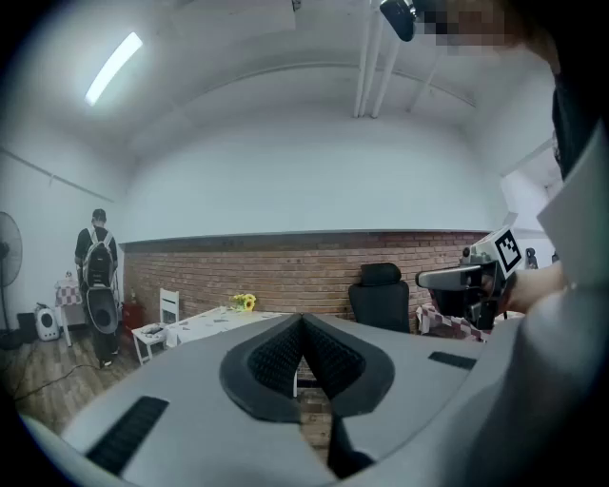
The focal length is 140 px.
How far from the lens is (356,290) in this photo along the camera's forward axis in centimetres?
98.9

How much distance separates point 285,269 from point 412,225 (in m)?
1.145

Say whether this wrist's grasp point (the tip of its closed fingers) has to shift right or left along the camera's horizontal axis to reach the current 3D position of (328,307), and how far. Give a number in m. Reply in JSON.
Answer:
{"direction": "right", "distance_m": 0.215}

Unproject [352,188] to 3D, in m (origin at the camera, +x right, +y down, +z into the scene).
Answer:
(0.424, -0.462, 1.112)

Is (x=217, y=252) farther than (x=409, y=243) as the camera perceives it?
Yes

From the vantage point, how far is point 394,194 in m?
1.080

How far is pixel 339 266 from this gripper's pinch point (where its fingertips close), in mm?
1105

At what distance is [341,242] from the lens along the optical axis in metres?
1.197

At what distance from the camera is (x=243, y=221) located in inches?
45.45

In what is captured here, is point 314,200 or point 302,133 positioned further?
point 302,133

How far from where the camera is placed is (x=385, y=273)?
989 mm

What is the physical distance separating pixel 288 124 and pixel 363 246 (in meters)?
1.495

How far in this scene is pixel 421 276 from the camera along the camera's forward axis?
0.185 m

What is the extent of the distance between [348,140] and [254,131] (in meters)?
1.024

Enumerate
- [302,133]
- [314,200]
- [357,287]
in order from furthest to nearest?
[302,133]
[314,200]
[357,287]

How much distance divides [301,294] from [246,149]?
151.7cm

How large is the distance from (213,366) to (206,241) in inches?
62.71

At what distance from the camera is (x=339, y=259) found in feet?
3.853

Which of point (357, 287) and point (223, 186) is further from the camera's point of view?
point (223, 186)

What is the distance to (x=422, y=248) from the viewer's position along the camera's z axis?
111.5 centimetres

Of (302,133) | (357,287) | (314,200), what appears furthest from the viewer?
(302,133)

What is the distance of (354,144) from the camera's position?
1.183 metres

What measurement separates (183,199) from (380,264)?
6.693 ft

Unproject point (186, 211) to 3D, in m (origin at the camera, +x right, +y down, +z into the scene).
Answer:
(-1.205, -0.340, 1.241)

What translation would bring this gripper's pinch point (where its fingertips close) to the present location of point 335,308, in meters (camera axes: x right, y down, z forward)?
(0.270, 0.480, 0.995)

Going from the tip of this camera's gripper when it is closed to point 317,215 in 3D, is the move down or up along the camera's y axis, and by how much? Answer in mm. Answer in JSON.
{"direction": "up", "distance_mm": 278}

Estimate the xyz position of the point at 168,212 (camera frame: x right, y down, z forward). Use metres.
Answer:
(-1.511, -0.360, 1.269)
